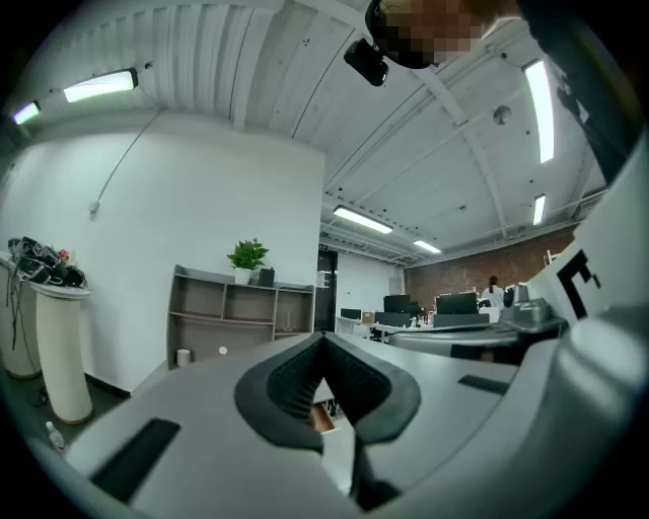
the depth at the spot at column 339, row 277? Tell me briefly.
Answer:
4.51 m from the camera.
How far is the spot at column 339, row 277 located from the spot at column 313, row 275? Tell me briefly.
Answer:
3.37 m or so.
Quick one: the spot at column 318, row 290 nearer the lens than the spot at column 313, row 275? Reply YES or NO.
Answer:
NO
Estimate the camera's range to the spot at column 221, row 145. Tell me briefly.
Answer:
I'd estimate 1.03 m.
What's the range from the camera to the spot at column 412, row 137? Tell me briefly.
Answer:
1.30 m from the camera.
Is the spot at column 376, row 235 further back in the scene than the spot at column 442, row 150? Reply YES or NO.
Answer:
YES
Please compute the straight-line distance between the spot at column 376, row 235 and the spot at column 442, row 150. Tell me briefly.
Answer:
roughly 2.58 m
